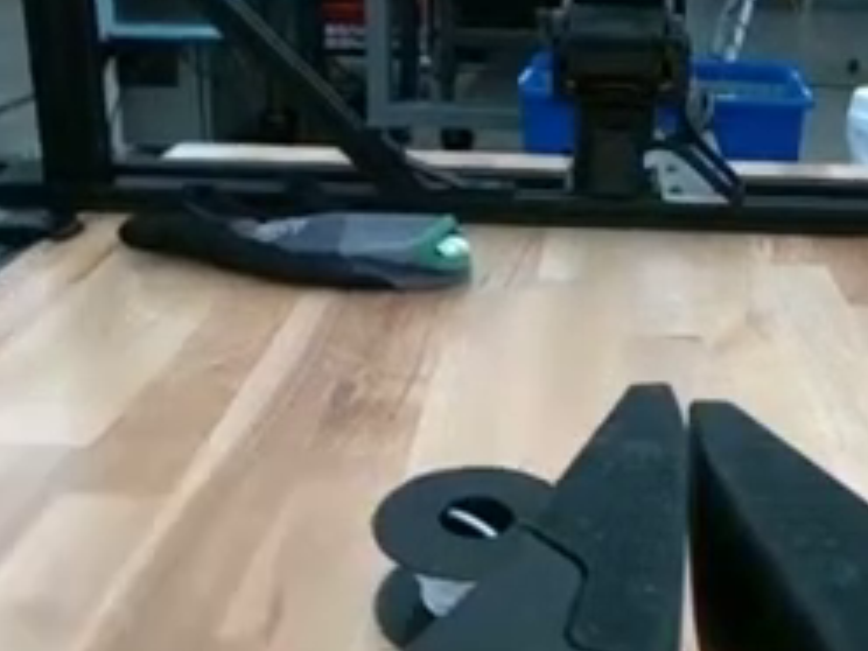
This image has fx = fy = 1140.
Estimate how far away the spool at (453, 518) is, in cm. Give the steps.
True size ≈ 6.1 cm
Edge pixels: (374, 598), (503, 469)
Apparent size = √((503 − 374)² + (598 − 469)²) = 182 px
Distance = focal length × true size ÷ apparent size = 1140 × 6.1 ÷ 182 = 38.2 cm
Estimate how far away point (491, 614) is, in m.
0.064
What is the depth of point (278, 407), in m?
0.511
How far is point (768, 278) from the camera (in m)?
0.680
